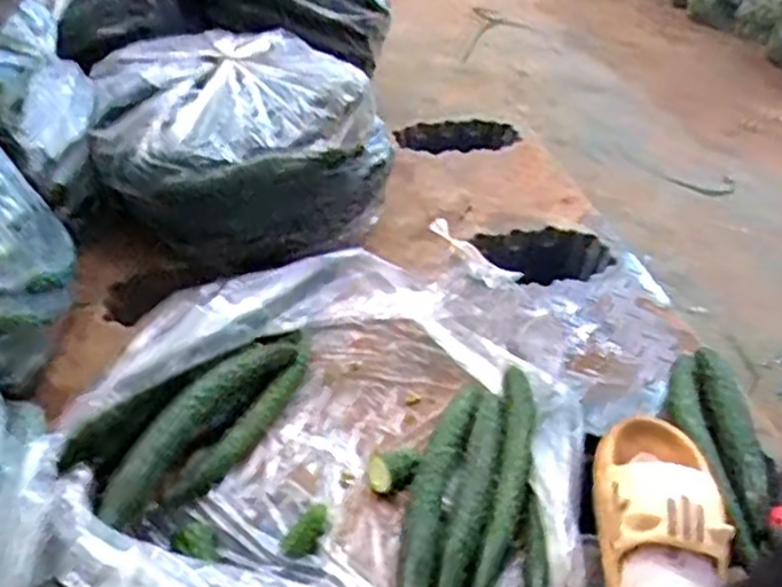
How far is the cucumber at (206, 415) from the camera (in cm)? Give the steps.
Endpoints: (101, 519), (285, 337)
Actual size ≈ 26.4 cm
Size in the image = √((285 − 101)² + (519 − 337)²) = 259 px
Focal length ≈ 760 px
Distance = focal length × actual size / size in the image = 760 × 26.4 / 259 = 77.5 cm
